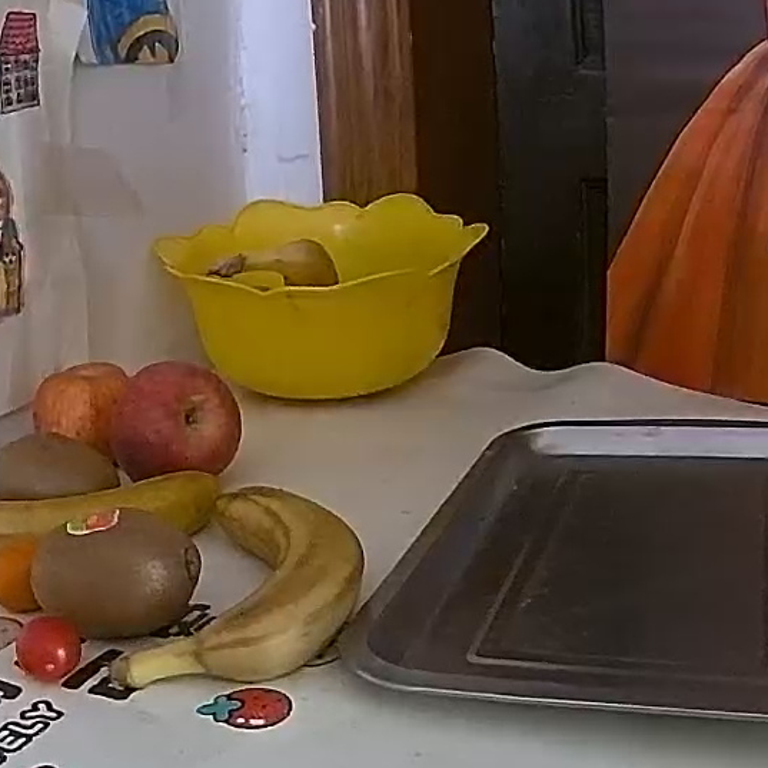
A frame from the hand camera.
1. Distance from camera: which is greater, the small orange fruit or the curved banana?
It would be the small orange fruit.
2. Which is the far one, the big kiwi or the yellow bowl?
The yellow bowl is the farther one.
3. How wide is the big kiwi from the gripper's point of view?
I'd say 6.6 centimeters.
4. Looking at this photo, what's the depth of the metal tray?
About 44.6 centimeters from the camera.
